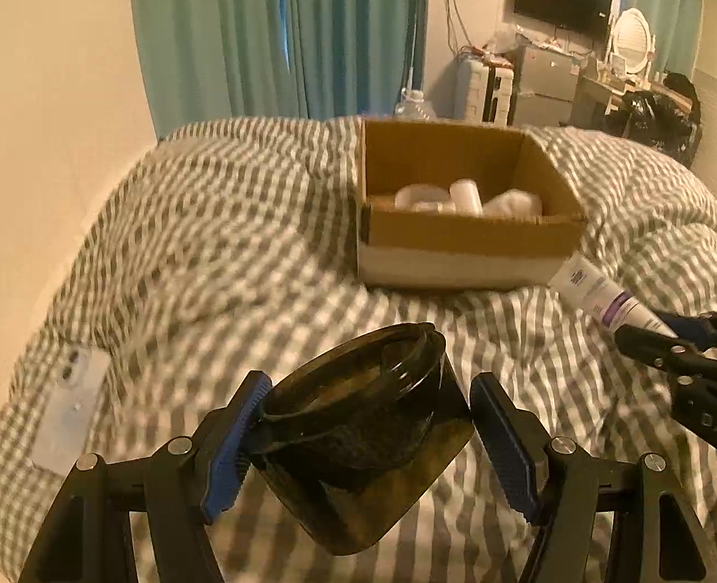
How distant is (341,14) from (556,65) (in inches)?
54.78

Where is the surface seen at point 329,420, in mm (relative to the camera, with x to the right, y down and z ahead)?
(-7, 32, 82)

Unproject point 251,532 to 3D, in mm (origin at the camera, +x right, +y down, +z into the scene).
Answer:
(-49, 110, 124)

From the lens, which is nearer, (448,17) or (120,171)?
(120,171)

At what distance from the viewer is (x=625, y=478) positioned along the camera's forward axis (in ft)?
0.184

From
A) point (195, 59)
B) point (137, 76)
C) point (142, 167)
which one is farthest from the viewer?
point (195, 59)

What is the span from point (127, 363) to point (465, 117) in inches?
81.04

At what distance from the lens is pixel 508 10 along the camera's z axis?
152.2 cm

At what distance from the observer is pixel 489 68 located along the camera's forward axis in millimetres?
1529

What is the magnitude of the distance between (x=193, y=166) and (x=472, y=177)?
377 mm

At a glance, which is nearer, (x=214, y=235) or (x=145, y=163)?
(x=214, y=235)

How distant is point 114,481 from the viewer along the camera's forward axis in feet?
0.193

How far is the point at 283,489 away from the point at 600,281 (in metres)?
0.203

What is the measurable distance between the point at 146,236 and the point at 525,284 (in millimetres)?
413

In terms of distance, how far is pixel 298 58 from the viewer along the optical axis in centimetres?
193.2

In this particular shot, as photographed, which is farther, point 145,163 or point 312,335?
point 145,163

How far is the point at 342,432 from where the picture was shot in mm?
81

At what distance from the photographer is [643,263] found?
0.918 feet

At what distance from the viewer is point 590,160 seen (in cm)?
44.0

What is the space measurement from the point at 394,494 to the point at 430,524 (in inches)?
3.00

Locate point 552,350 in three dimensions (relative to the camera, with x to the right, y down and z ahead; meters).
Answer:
(0.184, 0.056, 0.288)

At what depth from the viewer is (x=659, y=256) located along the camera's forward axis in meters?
0.272

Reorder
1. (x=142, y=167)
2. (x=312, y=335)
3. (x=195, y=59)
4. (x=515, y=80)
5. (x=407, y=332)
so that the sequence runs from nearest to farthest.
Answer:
1. (x=407, y=332)
2. (x=312, y=335)
3. (x=142, y=167)
4. (x=195, y=59)
5. (x=515, y=80)
